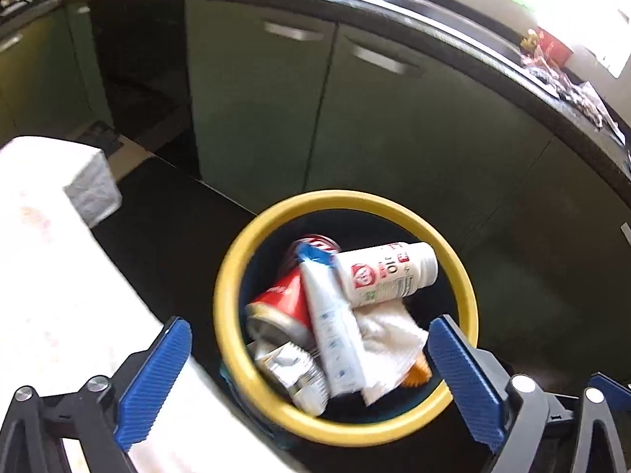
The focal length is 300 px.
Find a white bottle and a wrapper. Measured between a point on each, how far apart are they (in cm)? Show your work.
White bottle: at (385, 274), depth ≈ 22.6 cm
Wrapper: at (333, 333), depth ≈ 20.9 cm
Gap across the image ≈ 5.8 cm
Depth gap = 22.6 − 20.9 = 1.7 cm
Total distance = √(gap across the image² + depth gap²) = √(5.8² + 1.7²) = 6.0 cm
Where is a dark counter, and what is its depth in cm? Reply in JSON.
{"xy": [407, 20], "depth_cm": 36.8}
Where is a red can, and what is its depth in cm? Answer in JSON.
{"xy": [282, 303], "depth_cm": 23.1}
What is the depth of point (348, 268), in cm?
22.6
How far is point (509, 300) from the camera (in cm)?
62.5
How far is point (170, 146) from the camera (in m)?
0.992
